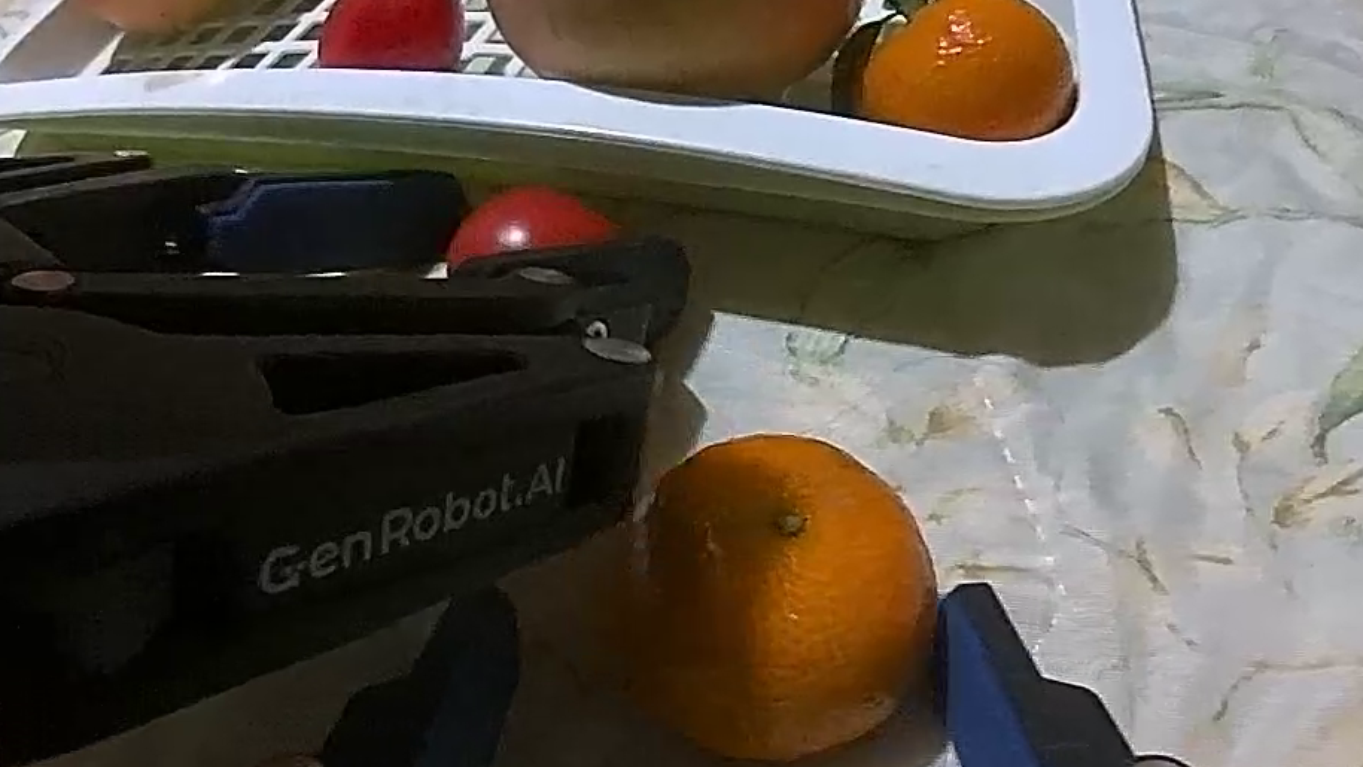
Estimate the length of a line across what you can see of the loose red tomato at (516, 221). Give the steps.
Physical span ≈ 2.3 cm
Endpoints: (456, 231), (593, 210)
Span in pixels = √((593 − 456)² + (231 − 210)²) = 139 px
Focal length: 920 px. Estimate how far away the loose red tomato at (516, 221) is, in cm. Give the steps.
Distance = focal length × physical span / span in pixels = 920 × 2.3 / 139 = 15.2 cm
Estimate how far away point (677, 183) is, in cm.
16.7
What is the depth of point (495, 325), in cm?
10.1
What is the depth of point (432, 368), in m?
0.08
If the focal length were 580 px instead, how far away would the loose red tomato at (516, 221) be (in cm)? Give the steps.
Distance = focal length × physical span / span in pixels = 580 × 2.3 / 139 = 9.6 cm
